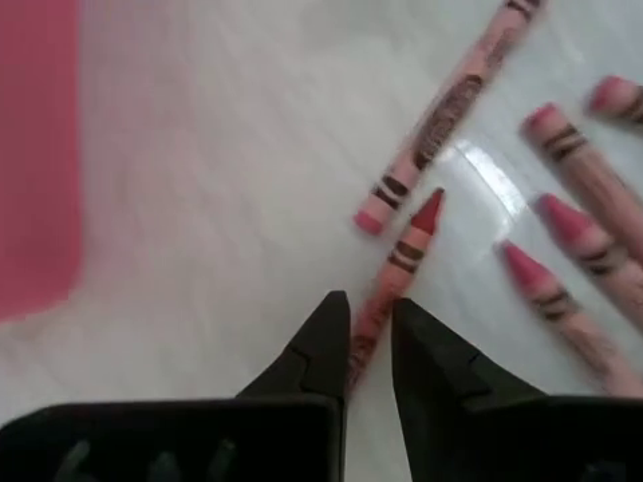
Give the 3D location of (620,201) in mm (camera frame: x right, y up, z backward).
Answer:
(79, 10, -113)

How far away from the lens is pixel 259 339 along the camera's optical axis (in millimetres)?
132

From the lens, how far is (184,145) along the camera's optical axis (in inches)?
5.54

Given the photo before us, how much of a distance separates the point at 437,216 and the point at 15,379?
5.73 inches

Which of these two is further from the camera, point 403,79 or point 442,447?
point 403,79

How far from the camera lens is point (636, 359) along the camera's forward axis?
112mm

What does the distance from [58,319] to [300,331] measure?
10.3cm

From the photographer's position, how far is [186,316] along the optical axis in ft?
0.448

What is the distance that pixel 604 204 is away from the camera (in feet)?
0.378

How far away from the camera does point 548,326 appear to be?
0.116 m

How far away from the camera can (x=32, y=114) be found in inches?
5.38

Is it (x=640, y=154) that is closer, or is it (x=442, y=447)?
(x=442, y=447)

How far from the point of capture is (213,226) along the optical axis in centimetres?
13.7

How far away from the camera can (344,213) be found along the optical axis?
130mm

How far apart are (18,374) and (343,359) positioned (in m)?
0.129

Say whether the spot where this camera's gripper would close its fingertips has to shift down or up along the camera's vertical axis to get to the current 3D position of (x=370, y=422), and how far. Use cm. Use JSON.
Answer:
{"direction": "down", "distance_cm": 3.1}

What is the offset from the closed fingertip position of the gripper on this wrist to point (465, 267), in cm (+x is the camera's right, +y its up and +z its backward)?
(2.8, 1.1, -1.3)

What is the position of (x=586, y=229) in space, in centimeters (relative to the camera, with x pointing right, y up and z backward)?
(6.9, 0.3, -11.2)

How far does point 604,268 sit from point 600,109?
4.4 cm

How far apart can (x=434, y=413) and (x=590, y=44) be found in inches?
4.44

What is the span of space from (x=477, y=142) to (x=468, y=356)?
0.074 metres

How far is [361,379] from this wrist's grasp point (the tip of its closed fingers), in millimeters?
23

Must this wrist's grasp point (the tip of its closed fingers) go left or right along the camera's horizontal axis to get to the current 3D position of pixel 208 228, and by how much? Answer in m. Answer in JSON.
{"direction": "left", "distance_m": 0.048}

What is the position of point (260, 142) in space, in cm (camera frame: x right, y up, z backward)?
(-1.9, 3.1, -13.7)

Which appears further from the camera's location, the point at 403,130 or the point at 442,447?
the point at 403,130
